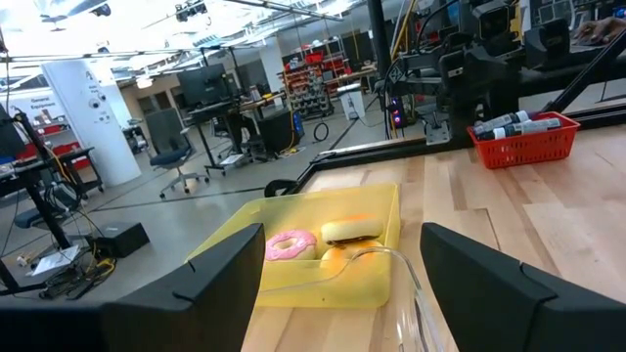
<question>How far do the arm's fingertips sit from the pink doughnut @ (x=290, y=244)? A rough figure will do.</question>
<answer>My estimate: 14 in.</answer>
